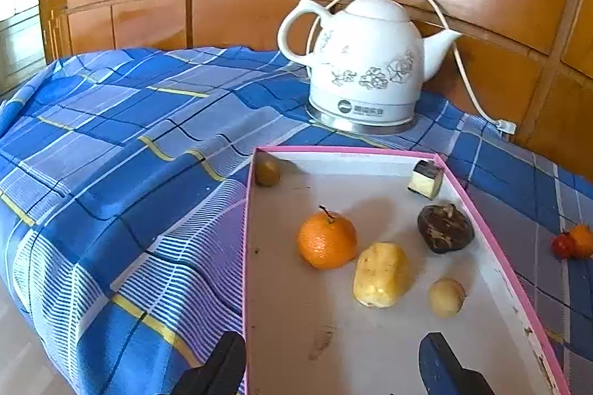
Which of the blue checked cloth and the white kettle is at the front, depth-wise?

blue checked cloth

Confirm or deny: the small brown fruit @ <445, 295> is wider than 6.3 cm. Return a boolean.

False

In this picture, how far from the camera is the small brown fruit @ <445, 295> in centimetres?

21

